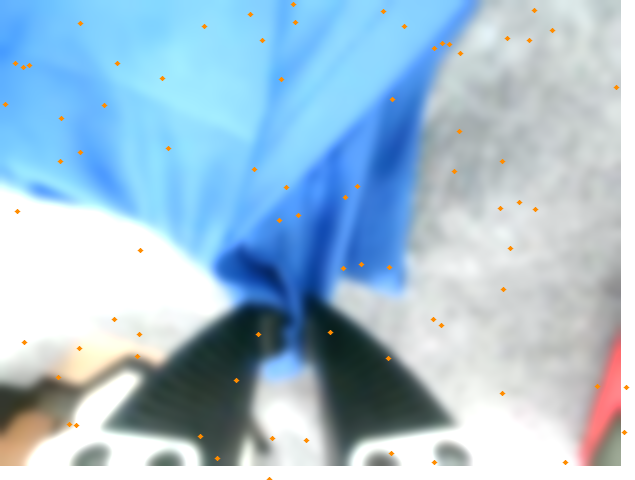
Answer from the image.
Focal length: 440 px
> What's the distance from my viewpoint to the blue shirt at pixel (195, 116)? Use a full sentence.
The camera is separated from the blue shirt at pixel (195, 116) by 153 millimetres.
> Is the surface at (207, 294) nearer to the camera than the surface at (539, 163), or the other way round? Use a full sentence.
Between the surface at (207, 294) and the surface at (539, 163), the nearer to the camera turns out to be the surface at (539, 163).
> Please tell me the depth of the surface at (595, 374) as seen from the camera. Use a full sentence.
The photo places the surface at (595, 374) at a depth of 196 millimetres.
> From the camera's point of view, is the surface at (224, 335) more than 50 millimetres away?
yes
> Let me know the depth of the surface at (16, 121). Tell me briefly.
The scene depth at the surface at (16, 121) is 162 millimetres.
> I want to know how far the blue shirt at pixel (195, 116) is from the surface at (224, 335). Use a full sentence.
Measured in 3D, the distance from the blue shirt at pixel (195, 116) to the surface at (224, 335) is 82 millimetres.
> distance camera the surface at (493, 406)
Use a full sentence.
Relative to the camera, the surface at (493, 406) sits at a depth of 216 millimetres.
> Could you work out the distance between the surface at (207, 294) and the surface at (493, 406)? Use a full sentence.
Going straight from the surface at (207, 294) to the surface at (493, 406) covers 150 millimetres.
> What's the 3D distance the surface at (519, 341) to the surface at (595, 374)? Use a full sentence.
The Euclidean distance from the surface at (519, 341) to the surface at (595, 374) measures 43 millimetres.
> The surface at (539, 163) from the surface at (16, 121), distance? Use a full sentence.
The actual distance between the surface at (539, 163) and the surface at (16, 121) is close to 184 millimetres.
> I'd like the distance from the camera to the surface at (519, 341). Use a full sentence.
The camera sees the surface at (519, 341) at a depth of 186 millimetres.
